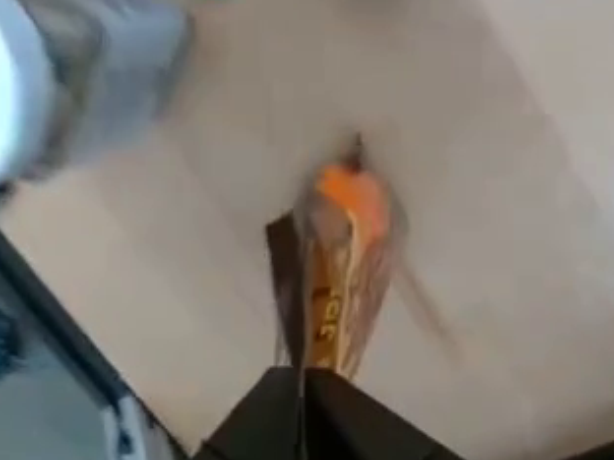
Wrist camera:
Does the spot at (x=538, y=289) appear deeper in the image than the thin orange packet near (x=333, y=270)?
yep
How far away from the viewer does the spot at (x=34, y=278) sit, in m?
around 0.251 m
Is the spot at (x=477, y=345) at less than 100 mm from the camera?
nope
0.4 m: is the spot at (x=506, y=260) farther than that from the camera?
nope
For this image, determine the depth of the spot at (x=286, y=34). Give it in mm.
around 210 mm
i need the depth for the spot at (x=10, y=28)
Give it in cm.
around 11.7 cm
